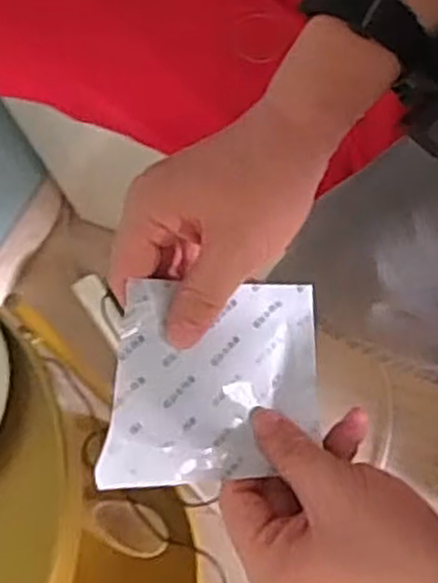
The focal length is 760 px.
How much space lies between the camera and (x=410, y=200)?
1.712 ft

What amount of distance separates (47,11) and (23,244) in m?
0.516

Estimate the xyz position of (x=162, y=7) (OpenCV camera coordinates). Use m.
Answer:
(-0.054, -0.265, 0.691)

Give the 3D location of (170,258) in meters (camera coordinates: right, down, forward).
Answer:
(-0.026, -0.018, 0.413)

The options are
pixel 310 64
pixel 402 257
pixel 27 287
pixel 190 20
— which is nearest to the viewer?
pixel 310 64

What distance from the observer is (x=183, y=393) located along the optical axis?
1.313ft

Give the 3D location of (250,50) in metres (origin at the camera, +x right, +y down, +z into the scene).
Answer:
(0.029, -0.224, 0.688)

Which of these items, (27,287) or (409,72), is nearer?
(409,72)

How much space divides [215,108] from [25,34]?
18.3cm

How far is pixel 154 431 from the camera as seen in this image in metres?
0.391

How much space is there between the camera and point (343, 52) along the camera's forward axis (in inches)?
14.41

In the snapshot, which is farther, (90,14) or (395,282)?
(90,14)

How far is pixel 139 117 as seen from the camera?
2.315 ft

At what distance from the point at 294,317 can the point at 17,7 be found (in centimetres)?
43.7

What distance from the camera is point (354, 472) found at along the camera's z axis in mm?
382

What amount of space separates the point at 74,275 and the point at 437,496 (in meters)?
0.579

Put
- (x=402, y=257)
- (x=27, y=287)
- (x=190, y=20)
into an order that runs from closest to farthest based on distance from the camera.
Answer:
(x=402, y=257) < (x=190, y=20) < (x=27, y=287)

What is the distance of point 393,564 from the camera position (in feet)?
1.151

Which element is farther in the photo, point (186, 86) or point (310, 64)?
point (186, 86)

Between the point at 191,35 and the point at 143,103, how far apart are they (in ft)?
0.253

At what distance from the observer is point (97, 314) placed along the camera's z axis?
1.044 metres

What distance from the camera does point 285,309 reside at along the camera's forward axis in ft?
1.409

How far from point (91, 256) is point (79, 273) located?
0.036m
